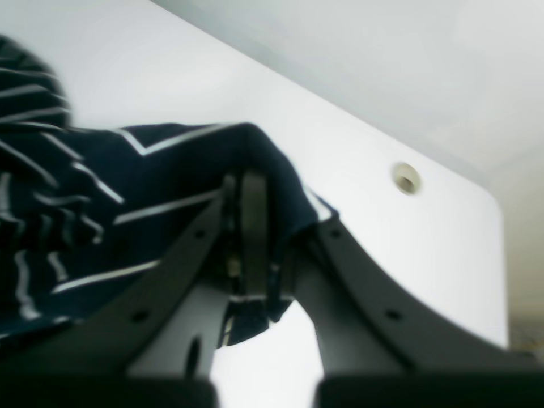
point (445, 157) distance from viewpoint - 632 millimeters
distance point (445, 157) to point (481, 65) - 195 millimeters
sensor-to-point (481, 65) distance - 480 millimeters
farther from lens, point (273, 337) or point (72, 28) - Point (72, 28)
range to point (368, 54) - 515 millimeters
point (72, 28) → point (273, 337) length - 482 millimeters
